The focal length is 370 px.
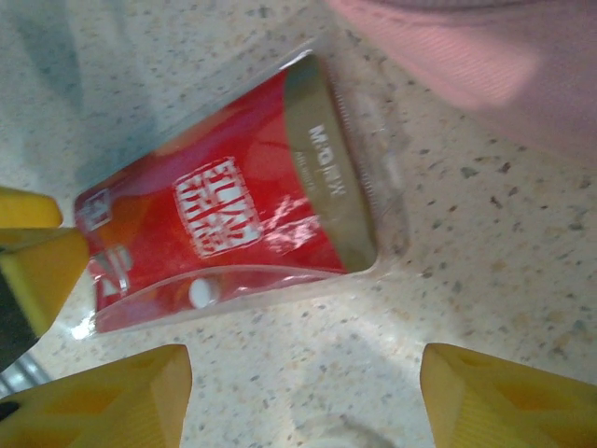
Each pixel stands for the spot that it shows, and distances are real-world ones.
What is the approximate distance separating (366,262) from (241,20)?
108mm

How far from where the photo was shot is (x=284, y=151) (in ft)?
0.44

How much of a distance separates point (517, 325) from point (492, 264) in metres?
0.02

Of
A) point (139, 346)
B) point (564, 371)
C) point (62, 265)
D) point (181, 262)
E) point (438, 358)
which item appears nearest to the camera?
point (438, 358)

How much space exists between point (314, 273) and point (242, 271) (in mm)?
31

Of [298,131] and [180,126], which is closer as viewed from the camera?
[298,131]

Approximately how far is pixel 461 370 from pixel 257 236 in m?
0.09

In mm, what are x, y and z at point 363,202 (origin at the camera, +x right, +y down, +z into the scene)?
(21, -9, 123)

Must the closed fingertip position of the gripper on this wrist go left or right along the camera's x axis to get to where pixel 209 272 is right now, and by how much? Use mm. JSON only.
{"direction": "left", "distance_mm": 40}

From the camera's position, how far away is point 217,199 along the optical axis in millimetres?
149

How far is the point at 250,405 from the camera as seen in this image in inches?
6.42

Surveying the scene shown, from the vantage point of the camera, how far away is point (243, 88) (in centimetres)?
14.8

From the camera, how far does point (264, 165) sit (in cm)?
13.8

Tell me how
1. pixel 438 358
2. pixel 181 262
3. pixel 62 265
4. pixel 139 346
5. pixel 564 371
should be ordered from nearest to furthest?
1. pixel 438 358
2. pixel 564 371
3. pixel 62 265
4. pixel 181 262
5. pixel 139 346

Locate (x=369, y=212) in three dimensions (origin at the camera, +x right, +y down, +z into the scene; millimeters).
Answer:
(24, -5, 125)

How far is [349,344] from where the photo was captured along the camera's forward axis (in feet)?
0.45

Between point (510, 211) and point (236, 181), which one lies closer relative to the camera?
point (510, 211)

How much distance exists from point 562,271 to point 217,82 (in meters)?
0.14

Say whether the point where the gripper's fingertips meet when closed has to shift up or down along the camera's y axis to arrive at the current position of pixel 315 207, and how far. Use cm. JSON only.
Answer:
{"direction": "up", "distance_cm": 4.2}

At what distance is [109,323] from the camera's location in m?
0.19

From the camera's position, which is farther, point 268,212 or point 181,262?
point 181,262

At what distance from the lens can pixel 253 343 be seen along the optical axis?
159 mm

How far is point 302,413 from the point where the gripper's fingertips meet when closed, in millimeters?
71

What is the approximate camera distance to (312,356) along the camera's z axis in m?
0.14

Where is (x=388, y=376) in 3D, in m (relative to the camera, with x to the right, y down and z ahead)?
(0.032, 0.053, 0.130)

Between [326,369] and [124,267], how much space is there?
11.3 centimetres

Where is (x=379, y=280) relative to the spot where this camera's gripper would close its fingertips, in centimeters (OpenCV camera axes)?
(2.6, -1.6, 3.5)
